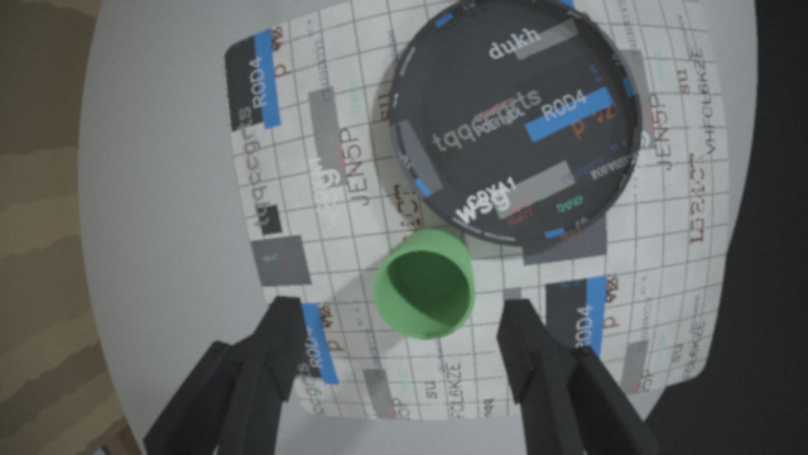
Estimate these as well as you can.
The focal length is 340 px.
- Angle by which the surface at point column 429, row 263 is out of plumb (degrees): 90 degrees
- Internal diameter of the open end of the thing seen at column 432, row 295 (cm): 4.6 cm
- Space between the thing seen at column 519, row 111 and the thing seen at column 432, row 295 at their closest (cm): 0.5 cm
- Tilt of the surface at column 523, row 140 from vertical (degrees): 90 degrees
